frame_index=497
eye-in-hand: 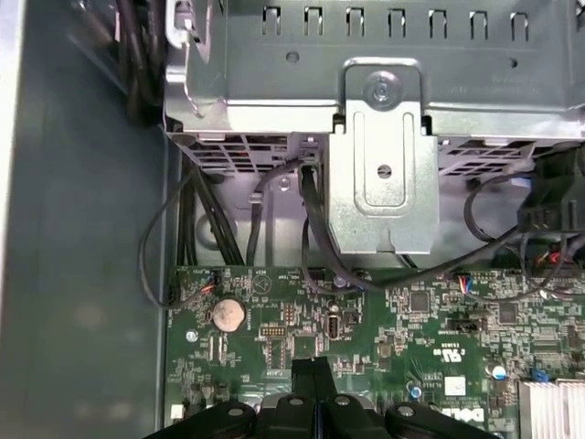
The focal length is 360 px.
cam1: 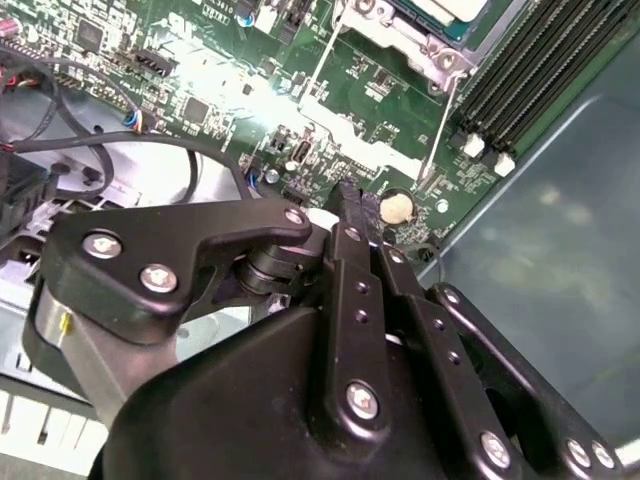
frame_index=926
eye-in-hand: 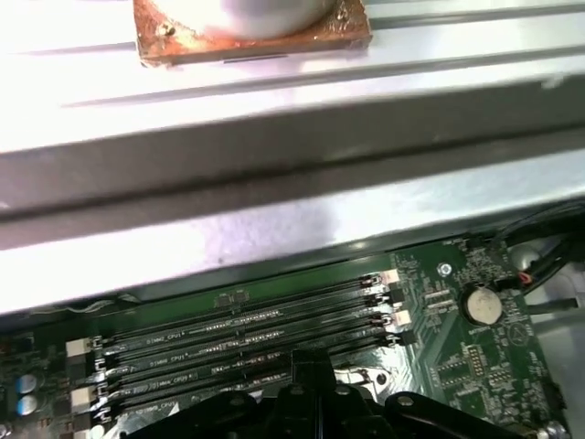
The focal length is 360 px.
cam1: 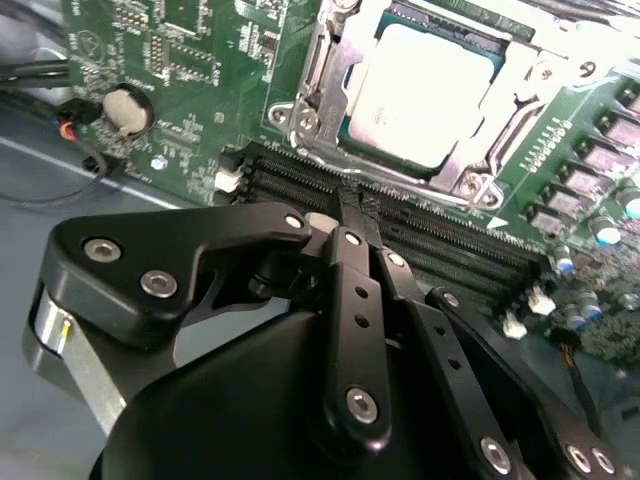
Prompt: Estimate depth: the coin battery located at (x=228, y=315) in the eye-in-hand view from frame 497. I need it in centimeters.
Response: roughly 22.6 cm

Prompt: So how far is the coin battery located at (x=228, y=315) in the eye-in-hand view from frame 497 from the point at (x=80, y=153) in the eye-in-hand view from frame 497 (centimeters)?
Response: roughly 13.0 cm

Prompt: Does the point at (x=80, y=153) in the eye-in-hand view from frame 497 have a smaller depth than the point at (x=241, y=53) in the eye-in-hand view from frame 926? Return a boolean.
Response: true

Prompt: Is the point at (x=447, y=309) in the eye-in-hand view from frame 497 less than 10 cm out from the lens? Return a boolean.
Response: false

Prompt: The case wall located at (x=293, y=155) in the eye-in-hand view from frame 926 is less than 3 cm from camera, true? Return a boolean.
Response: false

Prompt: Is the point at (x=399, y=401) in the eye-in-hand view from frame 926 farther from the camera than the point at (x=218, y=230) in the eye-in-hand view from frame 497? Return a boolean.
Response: false

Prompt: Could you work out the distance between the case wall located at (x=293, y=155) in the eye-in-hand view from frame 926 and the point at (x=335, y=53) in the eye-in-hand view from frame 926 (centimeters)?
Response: roughly 23.6 cm

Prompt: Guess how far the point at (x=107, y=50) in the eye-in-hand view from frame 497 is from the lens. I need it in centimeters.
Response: roughly 15.3 cm

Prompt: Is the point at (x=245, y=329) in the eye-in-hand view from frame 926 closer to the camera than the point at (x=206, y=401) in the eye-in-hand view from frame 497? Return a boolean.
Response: true

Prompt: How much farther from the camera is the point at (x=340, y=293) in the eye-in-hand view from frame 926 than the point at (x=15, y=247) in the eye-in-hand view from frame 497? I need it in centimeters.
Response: 9.6 cm

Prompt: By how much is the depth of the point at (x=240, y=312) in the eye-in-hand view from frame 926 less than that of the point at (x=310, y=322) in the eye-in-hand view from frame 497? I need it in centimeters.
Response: 4.9 cm

